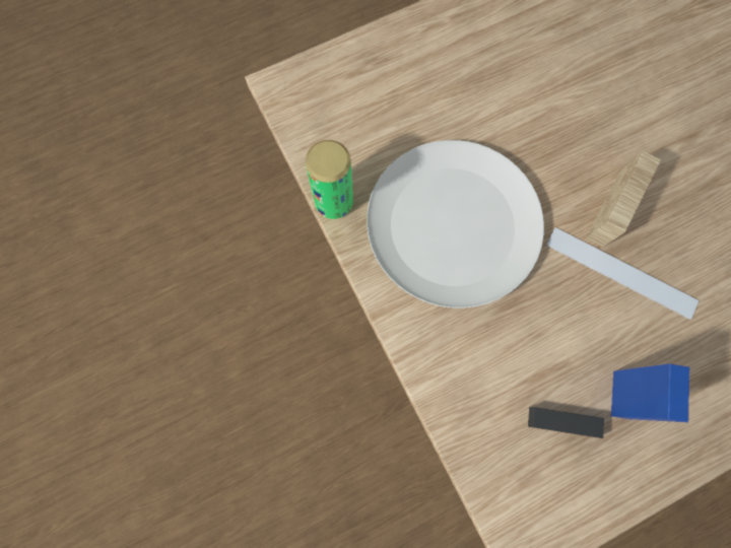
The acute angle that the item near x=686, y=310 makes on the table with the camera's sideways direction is 29 deg.
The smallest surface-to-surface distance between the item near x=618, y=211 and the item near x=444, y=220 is 7 centimeters.
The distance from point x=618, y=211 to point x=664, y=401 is 24 centimeters.
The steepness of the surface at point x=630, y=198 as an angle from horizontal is 0 deg.
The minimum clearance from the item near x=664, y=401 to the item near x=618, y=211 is 17 centimeters.
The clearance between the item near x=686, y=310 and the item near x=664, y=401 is 11 centimeters.
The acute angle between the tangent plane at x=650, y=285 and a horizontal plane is 0 deg.
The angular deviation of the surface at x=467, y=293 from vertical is 64 deg.
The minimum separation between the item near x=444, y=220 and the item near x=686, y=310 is 2 centimeters.
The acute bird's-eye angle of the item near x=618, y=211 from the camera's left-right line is 59 deg.
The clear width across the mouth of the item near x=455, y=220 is 23 centimeters.
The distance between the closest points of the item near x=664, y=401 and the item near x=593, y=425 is 2 centimeters.
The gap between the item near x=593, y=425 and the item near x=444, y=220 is 14 centimeters.
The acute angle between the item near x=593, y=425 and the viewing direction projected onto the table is 82 deg.
